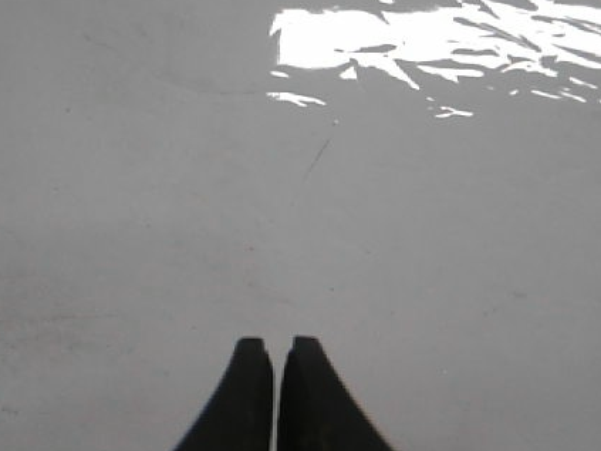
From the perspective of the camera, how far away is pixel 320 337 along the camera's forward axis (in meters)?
0.230

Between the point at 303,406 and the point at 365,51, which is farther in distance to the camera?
the point at 365,51

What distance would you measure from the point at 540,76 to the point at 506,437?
123 mm

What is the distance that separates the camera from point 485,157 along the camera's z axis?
243mm

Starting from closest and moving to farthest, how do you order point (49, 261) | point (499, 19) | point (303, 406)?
point (303, 406) < point (49, 261) < point (499, 19)

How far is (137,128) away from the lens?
238mm

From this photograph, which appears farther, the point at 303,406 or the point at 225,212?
the point at 225,212

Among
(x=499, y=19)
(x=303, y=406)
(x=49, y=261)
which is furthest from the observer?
(x=499, y=19)

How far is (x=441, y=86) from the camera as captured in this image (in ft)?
0.811

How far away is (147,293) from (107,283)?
1.3 centimetres

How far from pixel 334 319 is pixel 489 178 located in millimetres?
72

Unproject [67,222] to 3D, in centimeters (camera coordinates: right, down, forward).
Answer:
(-7.8, -0.1, 23.2)

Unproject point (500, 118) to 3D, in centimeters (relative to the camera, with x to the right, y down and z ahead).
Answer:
(7.0, -3.7, 24.6)

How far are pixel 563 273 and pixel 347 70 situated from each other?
0.328 feet

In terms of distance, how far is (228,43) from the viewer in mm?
245

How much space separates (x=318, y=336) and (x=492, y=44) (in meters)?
0.120

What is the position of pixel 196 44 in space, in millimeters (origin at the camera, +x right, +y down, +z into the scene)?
(-37, -64, 244)

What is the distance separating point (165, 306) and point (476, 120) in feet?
0.407

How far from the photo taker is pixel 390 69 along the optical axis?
24.7cm

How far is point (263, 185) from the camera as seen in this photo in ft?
0.779

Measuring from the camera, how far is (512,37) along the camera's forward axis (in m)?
0.252

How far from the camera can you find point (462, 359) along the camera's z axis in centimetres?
23.1

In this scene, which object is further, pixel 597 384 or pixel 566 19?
pixel 566 19
